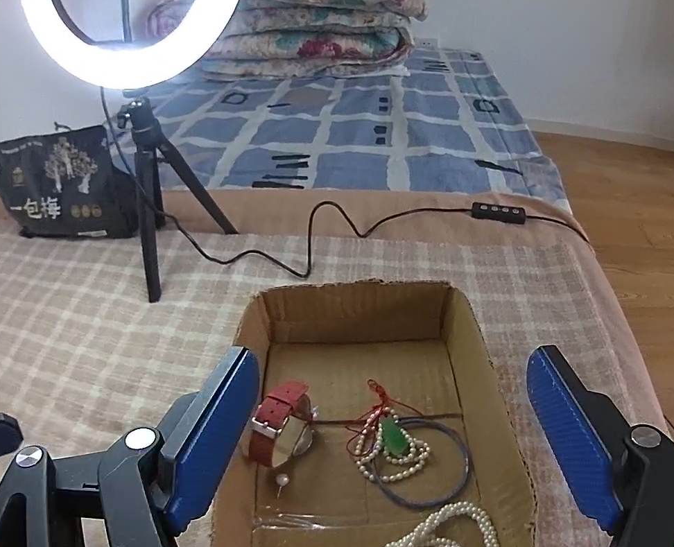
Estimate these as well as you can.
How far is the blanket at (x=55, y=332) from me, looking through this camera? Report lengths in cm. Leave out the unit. 38.3
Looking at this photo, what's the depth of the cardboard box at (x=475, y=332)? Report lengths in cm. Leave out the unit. 29.1
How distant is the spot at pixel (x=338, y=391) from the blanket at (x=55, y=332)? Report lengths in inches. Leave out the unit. 12.2
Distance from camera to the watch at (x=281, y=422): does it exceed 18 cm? yes
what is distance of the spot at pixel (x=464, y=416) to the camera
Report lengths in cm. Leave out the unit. 29.7
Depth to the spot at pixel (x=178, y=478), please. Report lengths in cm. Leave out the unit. 7.2
